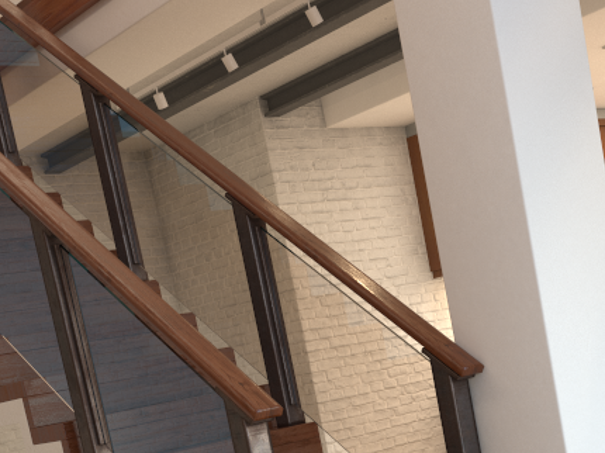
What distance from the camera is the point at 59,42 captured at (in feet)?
21.0

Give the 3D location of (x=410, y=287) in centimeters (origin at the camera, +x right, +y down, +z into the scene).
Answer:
(82, 45, 957)

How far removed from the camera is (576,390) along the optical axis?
4.14 meters

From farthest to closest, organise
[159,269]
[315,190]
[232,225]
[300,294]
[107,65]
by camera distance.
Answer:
[315,190], [107,65], [159,269], [232,225], [300,294]

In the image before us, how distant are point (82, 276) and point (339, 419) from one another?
3.74 feet

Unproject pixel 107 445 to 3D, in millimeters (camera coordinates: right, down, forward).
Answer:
(-728, 797, 4586)

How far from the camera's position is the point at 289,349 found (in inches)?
203

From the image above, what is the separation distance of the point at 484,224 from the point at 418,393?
684 mm

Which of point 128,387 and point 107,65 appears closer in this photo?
point 128,387

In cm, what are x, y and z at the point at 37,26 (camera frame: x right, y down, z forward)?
(-126, -92, 654)

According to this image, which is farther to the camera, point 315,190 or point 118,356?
point 315,190

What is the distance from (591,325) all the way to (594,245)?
0.28 m

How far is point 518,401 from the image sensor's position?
4223 millimetres

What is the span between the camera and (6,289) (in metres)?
5.08

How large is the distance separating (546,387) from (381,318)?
5.23 meters

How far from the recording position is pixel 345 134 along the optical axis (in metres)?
9.48

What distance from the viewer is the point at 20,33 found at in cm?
711

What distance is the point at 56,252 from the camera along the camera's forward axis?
184 inches

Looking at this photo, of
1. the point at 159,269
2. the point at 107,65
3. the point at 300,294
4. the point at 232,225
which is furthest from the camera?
the point at 107,65

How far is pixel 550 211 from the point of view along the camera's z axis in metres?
4.22

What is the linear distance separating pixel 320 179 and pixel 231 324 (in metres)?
3.89

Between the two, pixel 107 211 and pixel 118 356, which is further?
pixel 107 211

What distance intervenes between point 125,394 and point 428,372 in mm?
1088
